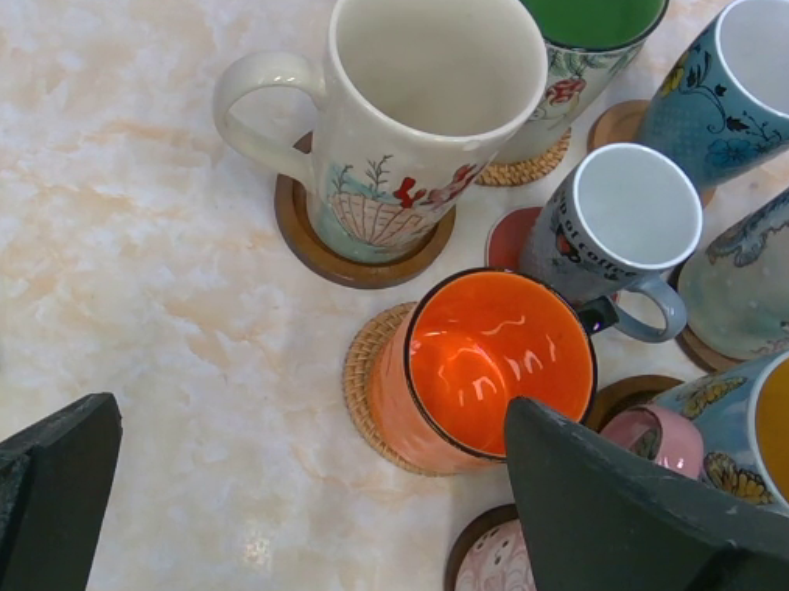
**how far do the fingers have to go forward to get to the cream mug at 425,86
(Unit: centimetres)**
22.9 centimetres

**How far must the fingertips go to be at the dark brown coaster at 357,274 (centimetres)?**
24.5 centimetres

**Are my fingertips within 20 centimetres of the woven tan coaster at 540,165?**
No

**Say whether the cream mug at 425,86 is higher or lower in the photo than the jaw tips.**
Higher

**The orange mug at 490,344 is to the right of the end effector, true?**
Yes

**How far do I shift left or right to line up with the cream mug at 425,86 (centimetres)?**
Right 5.9 centimetres

